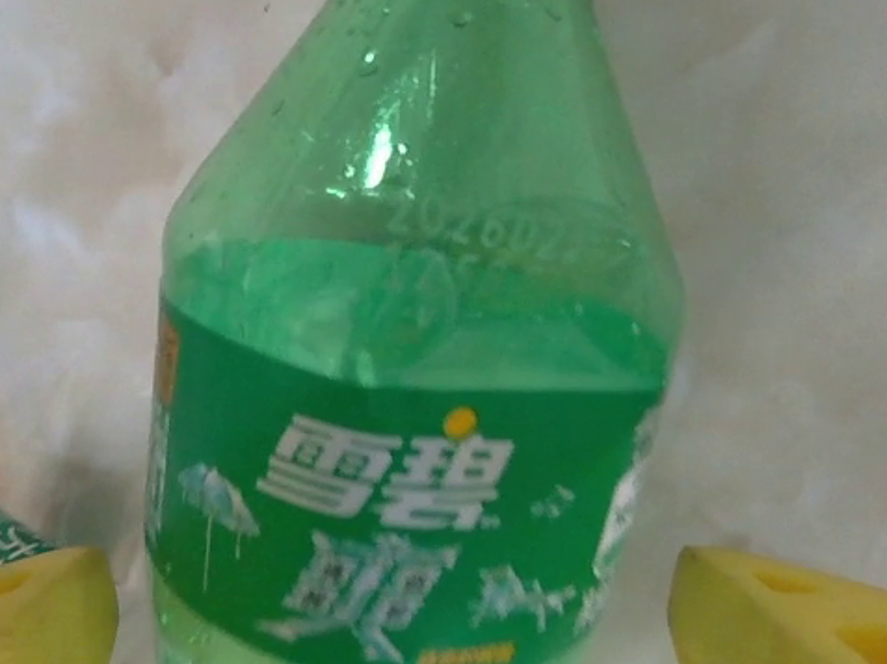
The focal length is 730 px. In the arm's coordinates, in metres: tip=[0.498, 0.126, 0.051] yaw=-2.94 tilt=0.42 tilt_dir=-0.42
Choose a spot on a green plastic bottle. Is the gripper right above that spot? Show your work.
Green plastic bottle: at (408, 467)
Going straight down, the gripper lands at: (394, 583)
Gap right in the picture ~ 0.010 m
Gap up in the picture ~ 0.028 m
Picture right, in the arm's axes = (cos(yaw), sin(yaw)) = (cos(-2.94), sin(-2.94)) = (-0.980, -0.200)
Picture up, in the arm's axes = (-sin(yaw), cos(yaw)) = (0.200, -0.980)
Move = gap right * picture right + gap up * picture up = 0.010 * (-0.980, -0.200) + 0.028 * (0.200, -0.980) = (-0.004, -0.029) m
New position = tip + move = (0.498, 0.126) + (-0.004, -0.029) = (0.494, 0.097) m
Distance to move = sqrt((-0.004)**2 + (-0.029)**2) = 0.029 m
Lined up (within 0.02 m)? 0.029 >= 0.02, so no
